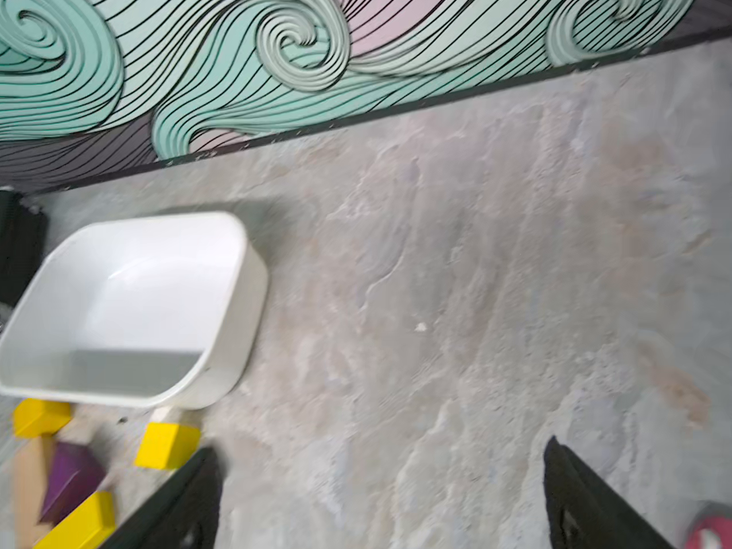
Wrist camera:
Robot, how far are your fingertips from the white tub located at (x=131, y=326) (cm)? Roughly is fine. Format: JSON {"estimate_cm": 40}
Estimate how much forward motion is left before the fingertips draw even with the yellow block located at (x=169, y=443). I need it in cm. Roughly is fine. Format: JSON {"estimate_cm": 14}
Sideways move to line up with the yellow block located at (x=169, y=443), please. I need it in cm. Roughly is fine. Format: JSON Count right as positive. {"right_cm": -16}
